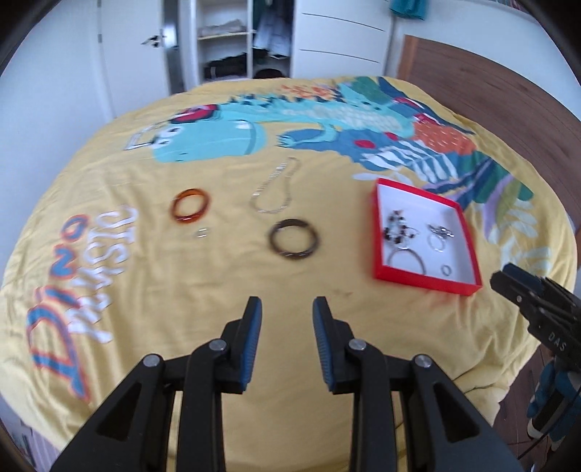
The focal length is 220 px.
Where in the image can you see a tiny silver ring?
[202, 233]

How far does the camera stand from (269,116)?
0.639 metres

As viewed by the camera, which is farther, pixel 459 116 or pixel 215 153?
pixel 459 116

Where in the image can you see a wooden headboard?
(490, 94)

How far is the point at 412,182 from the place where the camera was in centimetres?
44.7

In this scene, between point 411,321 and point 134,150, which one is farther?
point 134,150

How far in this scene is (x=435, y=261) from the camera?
1.085 ft

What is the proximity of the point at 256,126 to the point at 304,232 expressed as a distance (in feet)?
1.369

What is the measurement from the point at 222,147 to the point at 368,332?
1.682 ft

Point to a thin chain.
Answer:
(276, 189)

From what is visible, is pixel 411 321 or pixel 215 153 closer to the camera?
pixel 411 321

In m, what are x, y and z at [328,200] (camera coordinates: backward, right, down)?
(-0.402, 0.075, -0.082)

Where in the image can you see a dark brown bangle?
(293, 239)

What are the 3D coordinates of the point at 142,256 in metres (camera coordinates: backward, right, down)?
(-0.310, -0.237, 0.019)

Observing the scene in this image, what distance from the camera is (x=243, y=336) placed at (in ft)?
0.276

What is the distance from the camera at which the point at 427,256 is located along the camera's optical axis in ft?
1.108

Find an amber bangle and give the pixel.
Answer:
(191, 205)

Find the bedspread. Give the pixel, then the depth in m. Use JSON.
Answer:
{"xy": [145, 291], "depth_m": 0.273}

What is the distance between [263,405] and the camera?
199 millimetres

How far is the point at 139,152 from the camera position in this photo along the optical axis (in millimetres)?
508

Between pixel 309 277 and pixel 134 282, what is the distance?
0.264 m

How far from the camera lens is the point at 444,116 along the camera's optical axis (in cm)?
65.2

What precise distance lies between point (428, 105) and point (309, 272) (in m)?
0.970
